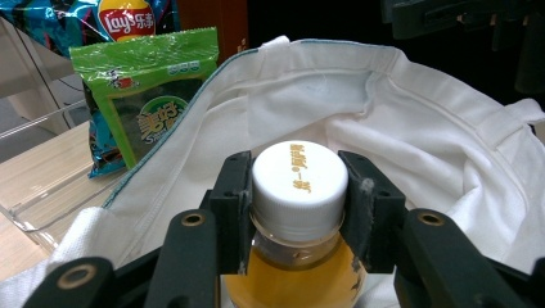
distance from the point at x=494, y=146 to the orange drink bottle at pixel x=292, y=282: 8 in
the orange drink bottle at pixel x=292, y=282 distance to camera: 3 in
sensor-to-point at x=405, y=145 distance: 10 in
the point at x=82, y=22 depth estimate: 9 in
